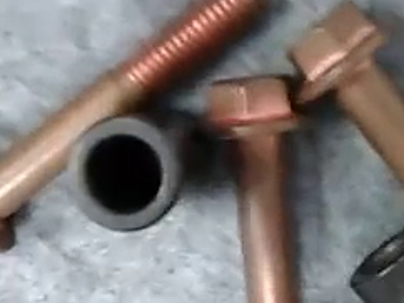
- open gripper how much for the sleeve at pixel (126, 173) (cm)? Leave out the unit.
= 1.9
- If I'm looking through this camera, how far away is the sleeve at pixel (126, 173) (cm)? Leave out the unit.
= 14.1
